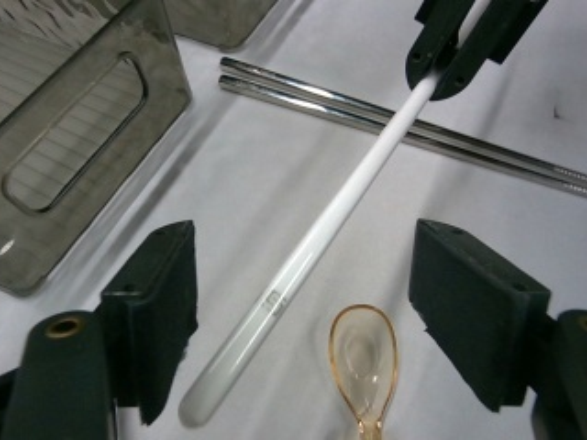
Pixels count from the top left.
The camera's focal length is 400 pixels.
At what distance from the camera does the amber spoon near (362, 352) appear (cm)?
It's about 17.1 cm away.
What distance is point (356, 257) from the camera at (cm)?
Depth: 19.3 cm.
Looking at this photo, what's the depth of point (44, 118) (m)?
0.153 m or so.
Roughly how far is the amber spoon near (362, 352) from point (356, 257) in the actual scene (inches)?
About 1.7 in, straight-line.
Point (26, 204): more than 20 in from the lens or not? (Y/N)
N
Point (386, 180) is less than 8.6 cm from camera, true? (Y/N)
N
